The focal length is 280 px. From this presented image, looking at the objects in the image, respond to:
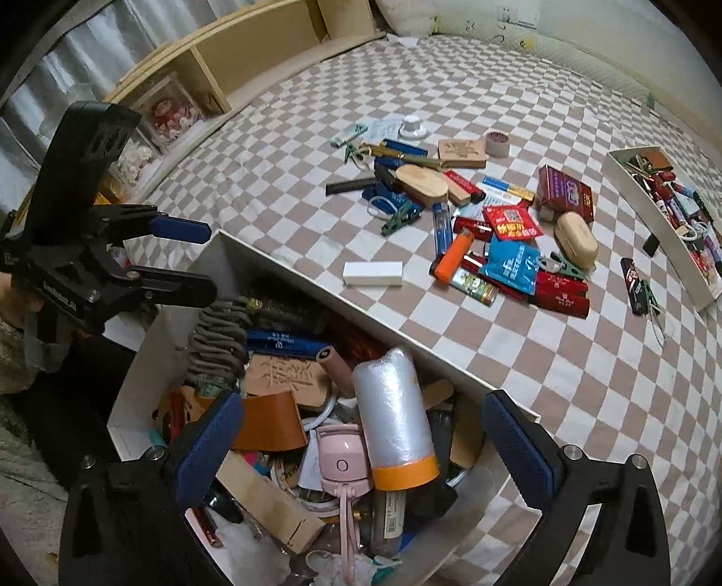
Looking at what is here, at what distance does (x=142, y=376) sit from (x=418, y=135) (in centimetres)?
55.0

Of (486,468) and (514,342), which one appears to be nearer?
(486,468)

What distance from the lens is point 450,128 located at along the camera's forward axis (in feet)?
1.490

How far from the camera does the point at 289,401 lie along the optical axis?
19.8cm

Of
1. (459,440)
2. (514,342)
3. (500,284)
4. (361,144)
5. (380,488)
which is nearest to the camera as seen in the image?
(380,488)

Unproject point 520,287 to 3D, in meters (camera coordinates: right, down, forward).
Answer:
(0.169, -0.008, 0.265)

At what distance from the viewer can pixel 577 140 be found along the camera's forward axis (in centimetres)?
37.9

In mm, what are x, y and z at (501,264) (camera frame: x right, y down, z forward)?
(152, -33, 279)

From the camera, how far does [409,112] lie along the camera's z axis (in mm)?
502

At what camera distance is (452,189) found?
0.353m

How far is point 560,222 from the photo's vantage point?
28.4cm

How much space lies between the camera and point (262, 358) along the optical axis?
237mm

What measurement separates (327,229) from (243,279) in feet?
0.439

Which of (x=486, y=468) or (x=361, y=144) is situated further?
(x=361, y=144)

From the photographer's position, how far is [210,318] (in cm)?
25.1

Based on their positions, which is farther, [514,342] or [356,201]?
[356,201]

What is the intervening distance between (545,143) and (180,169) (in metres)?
0.806

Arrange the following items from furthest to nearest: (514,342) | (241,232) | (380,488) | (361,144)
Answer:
(361,144) → (241,232) → (514,342) → (380,488)

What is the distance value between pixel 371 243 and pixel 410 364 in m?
0.213

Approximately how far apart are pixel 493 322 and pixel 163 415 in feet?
1.268

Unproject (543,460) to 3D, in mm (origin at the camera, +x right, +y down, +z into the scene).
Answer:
(54, 48, 59)

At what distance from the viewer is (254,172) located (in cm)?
46.7

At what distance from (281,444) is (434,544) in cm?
13.6
